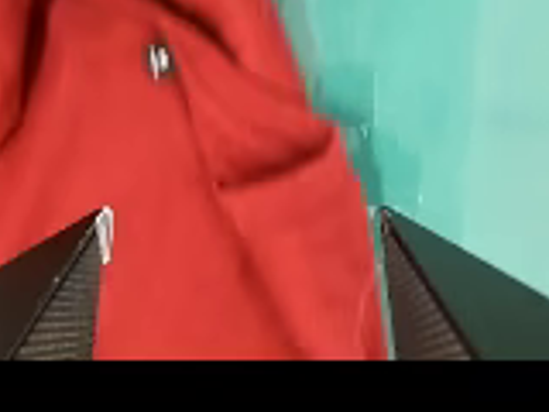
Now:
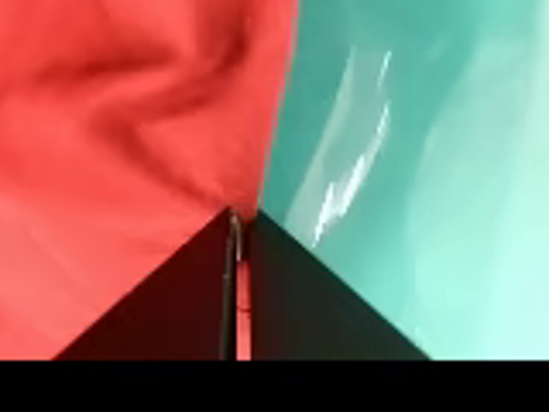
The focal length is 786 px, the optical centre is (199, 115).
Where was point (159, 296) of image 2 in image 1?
on the gripper
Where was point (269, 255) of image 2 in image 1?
on the gripper
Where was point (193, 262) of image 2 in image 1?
on the gripper
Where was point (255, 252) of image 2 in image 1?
on the gripper
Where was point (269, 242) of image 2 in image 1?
on the gripper
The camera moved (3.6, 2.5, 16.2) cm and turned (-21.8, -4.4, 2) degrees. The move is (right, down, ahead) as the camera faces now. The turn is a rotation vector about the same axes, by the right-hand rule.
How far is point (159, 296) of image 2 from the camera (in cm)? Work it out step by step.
Same point in image 1: it moves with the camera, so can't triangulate
Estimated depth ≈ 12.4 cm
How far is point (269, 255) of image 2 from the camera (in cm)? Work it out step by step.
Same point in image 1: it moves with the camera, so can't triangulate
Estimated depth ≈ 14.3 cm
